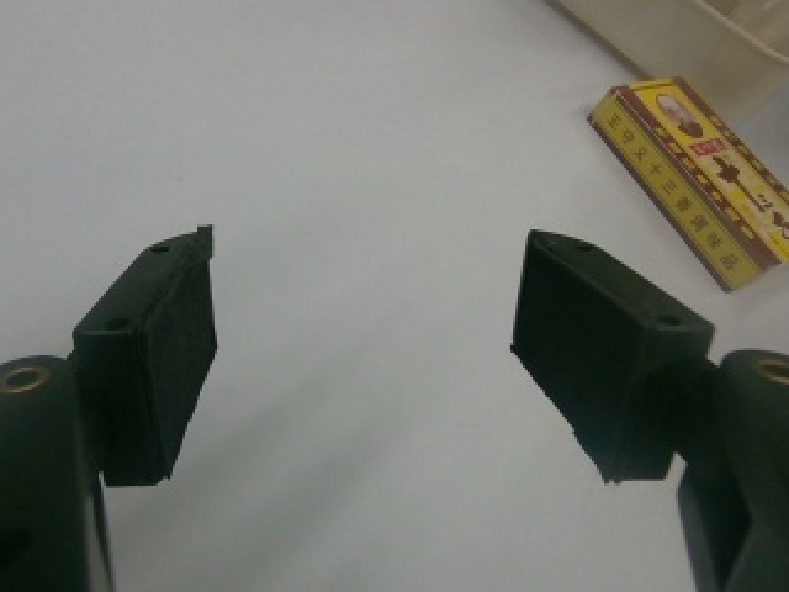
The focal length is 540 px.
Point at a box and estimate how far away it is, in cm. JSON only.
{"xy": [738, 215], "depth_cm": 25.4}
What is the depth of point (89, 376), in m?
0.07
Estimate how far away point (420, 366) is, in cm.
19.7
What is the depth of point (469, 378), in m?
0.20
